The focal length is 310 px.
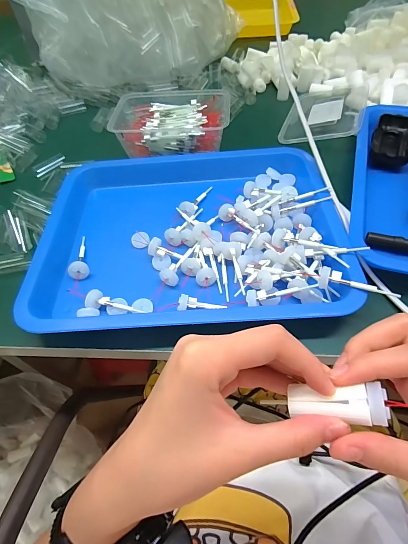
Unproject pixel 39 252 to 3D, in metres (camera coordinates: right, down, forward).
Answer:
(-0.178, -0.021, 0.332)

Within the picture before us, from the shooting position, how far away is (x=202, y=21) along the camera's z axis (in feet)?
1.986

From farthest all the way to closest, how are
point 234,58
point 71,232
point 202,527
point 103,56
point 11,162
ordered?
1. point 234,58
2. point 103,56
3. point 11,162
4. point 71,232
5. point 202,527

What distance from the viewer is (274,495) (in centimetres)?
32.5

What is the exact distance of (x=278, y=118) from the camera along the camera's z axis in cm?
52.8

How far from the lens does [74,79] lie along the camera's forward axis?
59.4 cm

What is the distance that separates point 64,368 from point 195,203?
0.837 metres

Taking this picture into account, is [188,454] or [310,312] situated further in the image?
[310,312]

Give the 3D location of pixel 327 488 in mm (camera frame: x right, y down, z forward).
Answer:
(134, 234, 333)

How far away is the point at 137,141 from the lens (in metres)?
0.444

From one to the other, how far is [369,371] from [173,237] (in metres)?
0.249

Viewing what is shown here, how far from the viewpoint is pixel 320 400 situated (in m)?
0.162

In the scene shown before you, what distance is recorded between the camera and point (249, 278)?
31.2 cm

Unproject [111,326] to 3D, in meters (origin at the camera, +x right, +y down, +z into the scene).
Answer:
(-0.088, 0.052, 0.295)

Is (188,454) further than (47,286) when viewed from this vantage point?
No

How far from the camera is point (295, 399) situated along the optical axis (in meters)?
0.167

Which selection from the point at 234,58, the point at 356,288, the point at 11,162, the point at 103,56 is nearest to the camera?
the point at 356,288

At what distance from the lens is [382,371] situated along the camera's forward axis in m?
0.154

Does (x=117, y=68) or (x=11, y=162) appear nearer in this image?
(x=11, y=162)

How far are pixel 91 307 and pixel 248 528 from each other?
270 millimetres

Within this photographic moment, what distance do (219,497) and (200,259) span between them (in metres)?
0.251

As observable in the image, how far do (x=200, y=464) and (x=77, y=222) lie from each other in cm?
33.7

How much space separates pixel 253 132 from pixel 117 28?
0.308 metres
